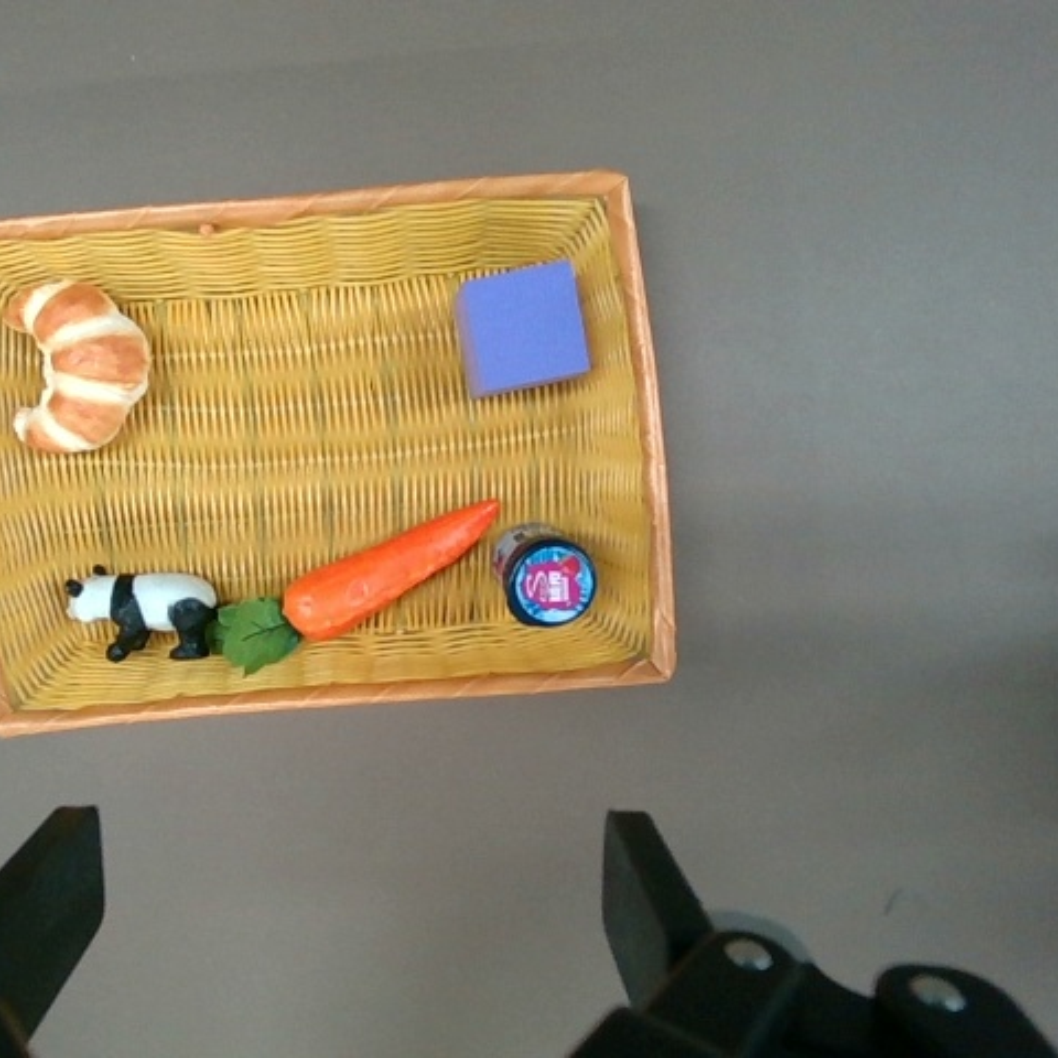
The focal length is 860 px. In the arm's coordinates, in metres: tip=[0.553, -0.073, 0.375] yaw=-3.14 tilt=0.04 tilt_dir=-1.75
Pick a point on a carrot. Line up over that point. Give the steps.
Carrot: at (327, 600)
Where the gripper would land: (386, 609)
Error right in the picture: about -0.034 m
Error up in the picture: about 0.010 m
Picture right, in the arm's axes = (cos(yaw), sin(yaw)) = (cos(-3.14), sin(-3.14)) = (-1.000, -0.002)
Picture up, in the arm's axes = (-sin(yaw), cos(yaw)) = (0.002, -1.000)
Move = error right * picture right + error up * picture up = -0.034 * (-1.000, -0.002) + 0.010 * (0.002, -1.000) = (0.034, -0.010) m
Target = tip + move = (0.553, -0.073) + (0.034, -0.010) = (0.587, -0.083) m
Distance to move = sqrt(0.034^2 + (-0.010)^2) = 0.035 m
Lined up before the move (within 0.02 m)? 0.035 >= 0.02, so no
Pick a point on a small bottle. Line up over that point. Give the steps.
Small bottle: at (543, 571)
Where the gripper would land: (386, 609)
Error right in the picture: about 0.084 m
Error up in the picture: about 0.030 m
Picture right, in the arm's axes = (cos(yaw), sin(yaw)) = (cos(-3.14), sin(-3.14)) = (-1.000, -0.002)
Picture up, in the arm's axes = (-sin(yaw), cos(yaw)) = (0.002, -1.000)
Move = error right * picture right + error up * picture up = 0.084 * (-1.000, -0.002) + 0.030 * (0.002, -1.000) = (-0.084, -0.030) m
Target = tip + move = (0.553, -0.073) + (-0.084, -0.030) = (0.469, -0.103) m
Distance to move = sqrt((-0.084)^2 + (-0.030)^2) = 0.089 m
Lined up before the move (within 0.02 m)? 0.089 >= 0.02, so no
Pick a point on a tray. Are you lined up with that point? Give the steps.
Tray: at (307, 424)
Where the gripper would land: (386, 609)
Error right in the picture: about -0.047 m
Error up in the picture: about 0.115 m
Picture right, in the arm's axes = (cos(yaw), sin(yaw)) = (cos(-3.14), sin(-3.14)) = (-1.000, -0.002)
Picture up, in the arm's axes = (-sin(yaw), cos(yaw)) = (0.002, -1.000)
Move = error right * picture right + error up * picture up = -0.047 * (-1.000, -0.002) + 0.115 * (0.002, -1.000) = (0.047, -0.115) m
Target = tip + move = (0.553, -0.073) + (0.047, -0.115) = (0.600, -0.188) m
Distance to move = sqrt(0.047^2 + (-0.115)^2) = 0.124 m
Lined up (within 0.02 m)? 0.124 >= 0.02, so no
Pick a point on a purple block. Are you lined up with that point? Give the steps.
Purple block: at (519, 318)
Where the gripper would land: (386, 609)
Error right in the picture: about 0.074 m
Error up in the picture: about 0.164 m
Picture right, in the arm's axes = (cos(yaw), sin(yaw)) = (cos(-3.14), sin(-3.14)) = (-1.000, -0.002)
Picture up, in the arm's axes = (-sin(yaw), cos(yaw)) = (0.002, -1.000)
Move = error right * picture right + error up * picture up = 0.074 * (-1.000, -0.002) + 0.164 * (0.002, -1.000) = (-0.074, -0.164) m
Target = tip + move = (0.553, -0.073) + (-0.074, -0.164) = (0.479, -0.237) m
Distance to move = sqrt((-0.074)^2 + (-0.164)^2) = 0.180 m
Lined up (within 0.02 m)? 0.180 >= 0.02, so no
